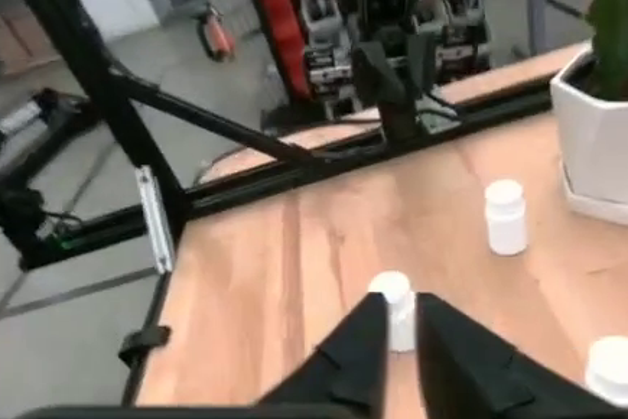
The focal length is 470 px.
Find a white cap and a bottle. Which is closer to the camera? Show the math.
White cap: at (621, 367), depth ~ 29.2 cm
Bottle: at (506, 207), depth ~ 45.1 cm
Comparison: 29.2 < 45.1
Answer: white cap
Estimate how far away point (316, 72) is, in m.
0.474
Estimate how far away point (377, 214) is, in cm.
60.1
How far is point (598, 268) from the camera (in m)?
0.441
